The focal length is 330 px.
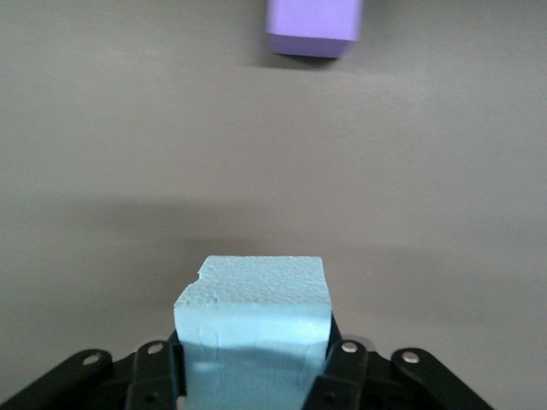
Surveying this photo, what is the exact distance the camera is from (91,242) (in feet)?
1.099

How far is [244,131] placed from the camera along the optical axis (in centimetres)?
30.9

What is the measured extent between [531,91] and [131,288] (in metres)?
0.430

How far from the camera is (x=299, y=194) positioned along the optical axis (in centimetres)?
32.1

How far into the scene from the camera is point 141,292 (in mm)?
346

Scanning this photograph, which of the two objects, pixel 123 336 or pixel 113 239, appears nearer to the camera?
pixel 113 239

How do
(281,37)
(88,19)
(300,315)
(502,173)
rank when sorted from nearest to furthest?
(300,315)
(281,37)
(88,19)
(502,173)

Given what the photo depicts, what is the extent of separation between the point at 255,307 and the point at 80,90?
0.930 feet

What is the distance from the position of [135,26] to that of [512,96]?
13.59 inches

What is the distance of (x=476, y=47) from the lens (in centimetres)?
29.0

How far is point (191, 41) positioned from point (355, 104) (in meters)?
0.158

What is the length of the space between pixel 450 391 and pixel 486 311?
31.0 centimetres

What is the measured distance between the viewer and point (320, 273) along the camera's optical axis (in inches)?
6.57

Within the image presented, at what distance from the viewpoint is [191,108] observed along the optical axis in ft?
1.002

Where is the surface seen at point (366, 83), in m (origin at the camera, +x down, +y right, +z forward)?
(-0.111, 0.082, 0.298)

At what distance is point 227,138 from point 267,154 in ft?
0.130

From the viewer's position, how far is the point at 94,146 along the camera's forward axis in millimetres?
314

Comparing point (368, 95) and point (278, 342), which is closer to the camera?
point (278, 342)

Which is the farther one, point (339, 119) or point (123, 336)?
point (123, 336)

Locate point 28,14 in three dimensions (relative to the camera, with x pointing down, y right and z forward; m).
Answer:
(-0.169, -0.218, 0.291)

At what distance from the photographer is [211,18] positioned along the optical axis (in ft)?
0.947

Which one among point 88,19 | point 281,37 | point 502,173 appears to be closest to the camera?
point 281,37

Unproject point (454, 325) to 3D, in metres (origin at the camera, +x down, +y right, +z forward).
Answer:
(0.127, 0.189, 0.347)
